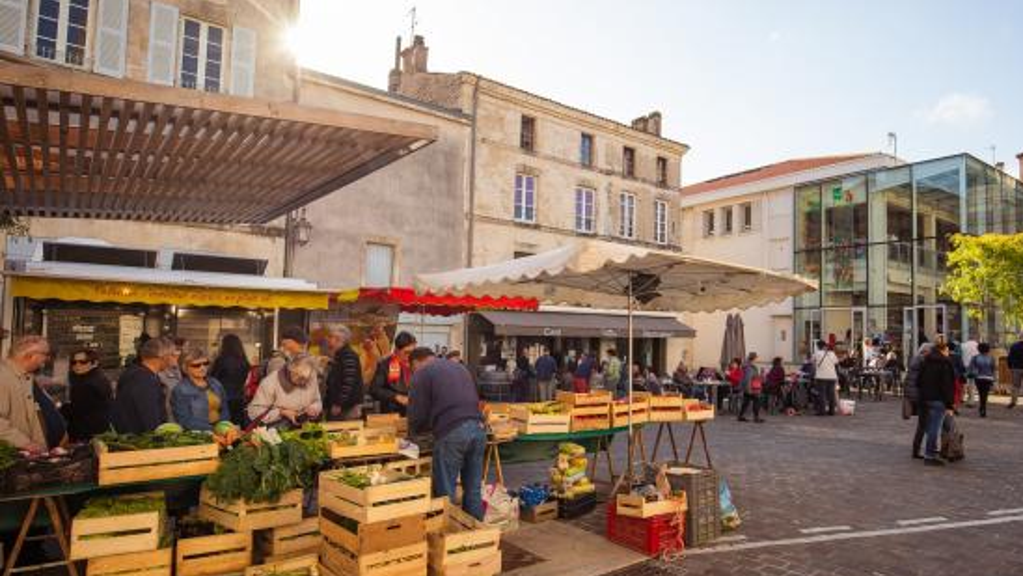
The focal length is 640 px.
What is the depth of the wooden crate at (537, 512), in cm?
648.8
